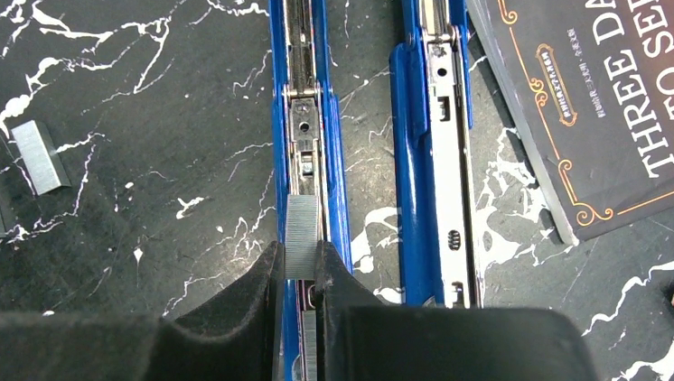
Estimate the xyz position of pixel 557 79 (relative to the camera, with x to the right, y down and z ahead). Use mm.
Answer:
(101, -51, 184)

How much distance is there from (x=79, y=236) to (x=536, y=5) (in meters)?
0.24

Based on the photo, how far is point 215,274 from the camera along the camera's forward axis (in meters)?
0.19

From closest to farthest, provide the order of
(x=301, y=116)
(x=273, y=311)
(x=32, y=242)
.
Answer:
(x=273, y=311) → (x=301, y=116) → (x=32, y=242)

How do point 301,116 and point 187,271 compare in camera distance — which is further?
point 187,271

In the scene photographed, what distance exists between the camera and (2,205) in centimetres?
18.8

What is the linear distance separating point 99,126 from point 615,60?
0.25 meters

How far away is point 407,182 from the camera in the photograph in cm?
18.1

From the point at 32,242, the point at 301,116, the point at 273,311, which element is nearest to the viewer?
the point at 273,311

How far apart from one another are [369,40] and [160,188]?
12.6 centimetres

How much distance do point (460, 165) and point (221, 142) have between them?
112mm

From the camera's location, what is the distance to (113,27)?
0.19 meters

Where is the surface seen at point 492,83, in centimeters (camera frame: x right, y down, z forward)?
(7.5, -5.2, 19.4)

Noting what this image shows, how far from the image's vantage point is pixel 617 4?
184mm

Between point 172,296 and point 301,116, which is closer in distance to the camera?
point 301,116

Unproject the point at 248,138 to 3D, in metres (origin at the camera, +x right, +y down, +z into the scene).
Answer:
(-0.043, -0.025, 0.191)

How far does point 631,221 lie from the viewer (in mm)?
184

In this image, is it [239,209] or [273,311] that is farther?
[239,209]

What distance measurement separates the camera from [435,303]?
0.17 m

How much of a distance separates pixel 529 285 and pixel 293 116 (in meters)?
0.14

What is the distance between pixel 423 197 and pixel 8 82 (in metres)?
0.21

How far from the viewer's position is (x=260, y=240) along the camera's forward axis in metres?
0.19

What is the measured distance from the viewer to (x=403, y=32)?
19.5cm
